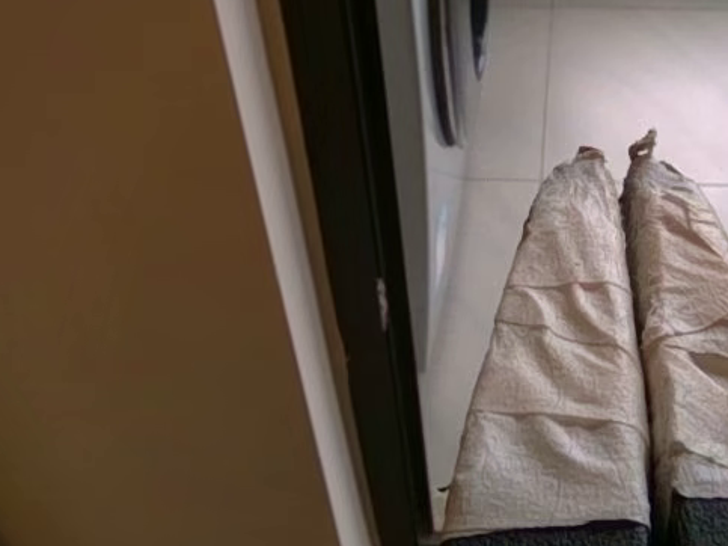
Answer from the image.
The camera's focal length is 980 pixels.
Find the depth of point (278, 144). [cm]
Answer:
around 62.1 cm
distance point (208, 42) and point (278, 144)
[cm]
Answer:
around 11.9 cm
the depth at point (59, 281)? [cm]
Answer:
around 65.5 cm
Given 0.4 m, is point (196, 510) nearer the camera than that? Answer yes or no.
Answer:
no
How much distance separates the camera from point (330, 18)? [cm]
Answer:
around 58.5 cm
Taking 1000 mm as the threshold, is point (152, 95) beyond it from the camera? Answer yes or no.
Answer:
no
